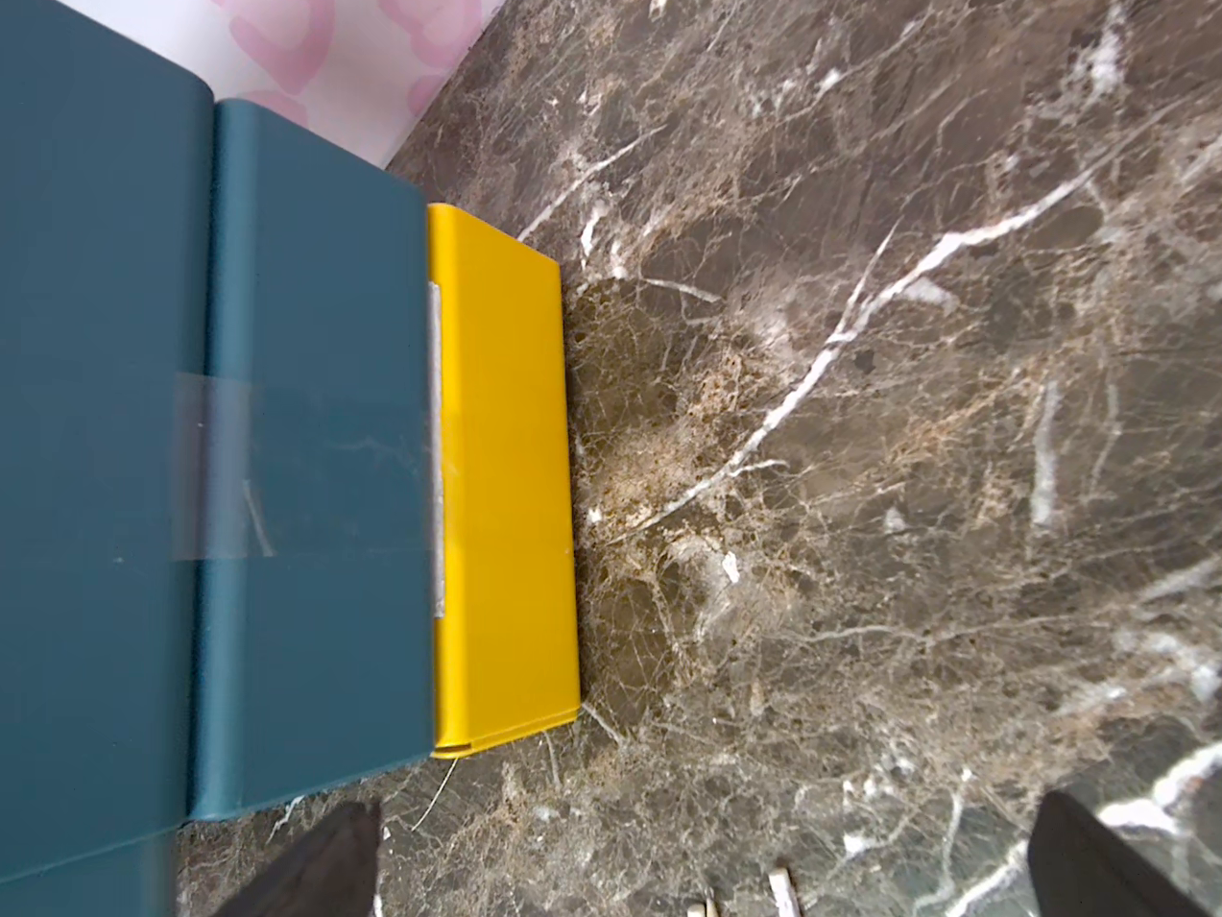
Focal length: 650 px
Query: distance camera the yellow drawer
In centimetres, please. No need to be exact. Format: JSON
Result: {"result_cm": 27}
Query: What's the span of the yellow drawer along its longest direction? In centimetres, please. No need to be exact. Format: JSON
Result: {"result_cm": 20}
